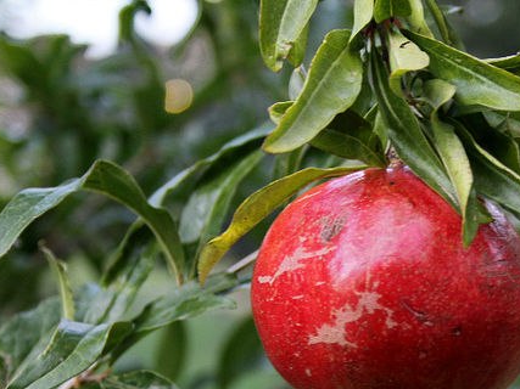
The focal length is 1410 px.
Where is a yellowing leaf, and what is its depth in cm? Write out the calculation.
Position in the image: (261, 212)
Opposite edges: (199, 259), (365, 167)
Apparent span = sqrt((365 - 199)^2 + (259 - 167)^2) = 190 px
Physical span ≈ 5.5 cm
Depth = focal length * physical span / apparent span = 1410 * 5.5 / 190 = 40.8 cm
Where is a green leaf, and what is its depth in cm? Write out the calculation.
Position in the image: (95, 182)
Opposite edges: (5, 207), (171, 216)
Apparent span = sqrt((171 - 5)^2 + (216 - 207)^2) = 166 px
Physical span ≈ 5.3 cm
Depth = focal length * physical span / apparent span = 1410 * 5.3 / 166 = 45.0 cm
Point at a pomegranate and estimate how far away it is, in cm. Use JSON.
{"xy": [395, 327], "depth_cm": 37.1}
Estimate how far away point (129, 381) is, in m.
0.456
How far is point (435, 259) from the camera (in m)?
0.373
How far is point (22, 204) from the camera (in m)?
0.414
